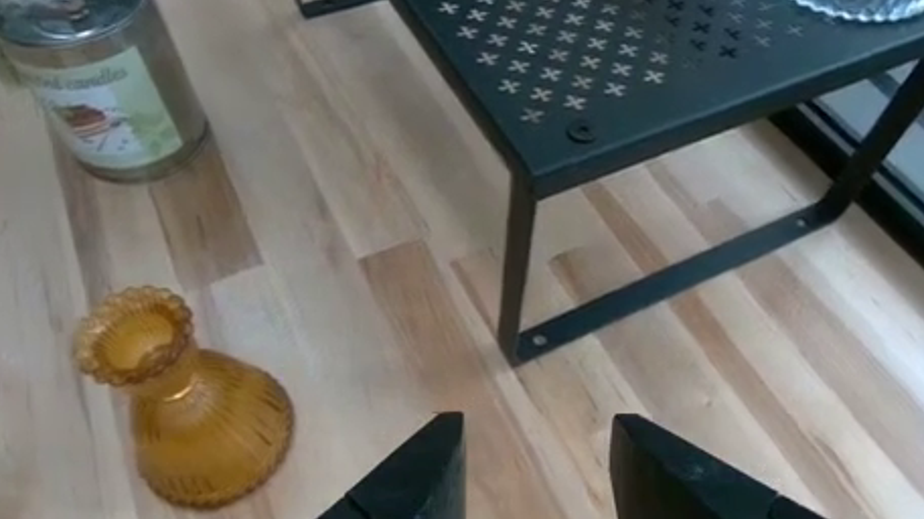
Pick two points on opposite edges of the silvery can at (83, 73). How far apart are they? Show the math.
True size ≈ 7.3 cm
Edges: (40, 105), (161, 19)
Size in the image = √((161 − 40)² + (105 − 19)²) = 148 px
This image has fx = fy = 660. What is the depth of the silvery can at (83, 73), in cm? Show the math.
Depth = focal length × true size / size in the image = 660 × 7.3 / 148 = 32.6 cm
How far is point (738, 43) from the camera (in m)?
0.23
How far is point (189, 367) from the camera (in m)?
0.23
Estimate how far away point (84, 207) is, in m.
0.36
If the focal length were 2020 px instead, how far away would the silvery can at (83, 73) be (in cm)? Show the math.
Depth = focal length × true size / size in the image = 2020 × 7.3 / 148 = 99.6 cm
